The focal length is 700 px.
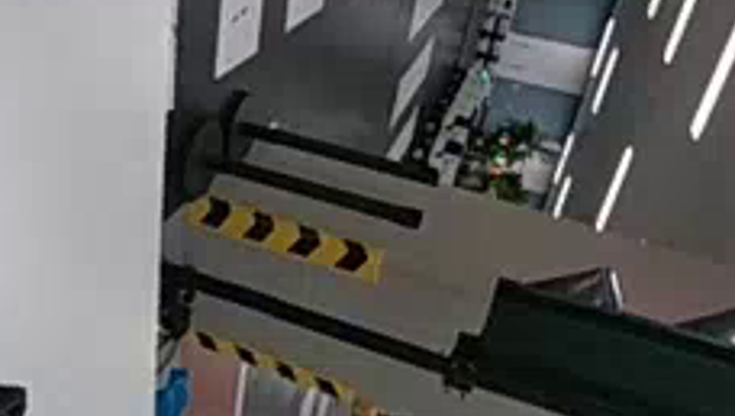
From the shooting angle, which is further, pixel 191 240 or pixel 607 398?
pixel 191 240

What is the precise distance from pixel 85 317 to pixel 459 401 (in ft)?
7.733

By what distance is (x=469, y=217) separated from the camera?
307.4cm

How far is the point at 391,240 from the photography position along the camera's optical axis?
2825 millimetres

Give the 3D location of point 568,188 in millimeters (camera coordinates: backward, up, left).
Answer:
(-12478, 347, -3416)

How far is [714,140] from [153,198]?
590.6cm

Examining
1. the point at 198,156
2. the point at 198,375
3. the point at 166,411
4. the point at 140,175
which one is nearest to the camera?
the point at 140,175

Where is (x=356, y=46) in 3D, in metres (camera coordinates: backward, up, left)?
(-4.768, 1.105, 0.089)

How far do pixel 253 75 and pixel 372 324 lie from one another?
1.183 metres

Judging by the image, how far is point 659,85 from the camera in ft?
27.500

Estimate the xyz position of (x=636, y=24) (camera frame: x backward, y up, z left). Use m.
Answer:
(-11.127, 2.840, -4.090)

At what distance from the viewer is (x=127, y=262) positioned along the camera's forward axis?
68.7 cm

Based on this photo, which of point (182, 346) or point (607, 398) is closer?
point (607, 398)

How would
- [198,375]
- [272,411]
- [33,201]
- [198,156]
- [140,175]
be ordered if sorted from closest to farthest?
[33,201] → [140,175] → [198,156] → [198,375] → [272,411]

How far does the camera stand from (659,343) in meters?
1.758

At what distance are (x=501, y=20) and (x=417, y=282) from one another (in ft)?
43.158

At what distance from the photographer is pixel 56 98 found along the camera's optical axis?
49.7cm

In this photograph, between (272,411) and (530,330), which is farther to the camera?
(272,411)

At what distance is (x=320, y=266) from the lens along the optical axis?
108.27 inches

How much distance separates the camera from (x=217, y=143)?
2730 mm

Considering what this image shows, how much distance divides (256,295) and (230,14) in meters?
1.223

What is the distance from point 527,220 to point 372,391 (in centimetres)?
99.0

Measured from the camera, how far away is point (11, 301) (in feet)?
1.683
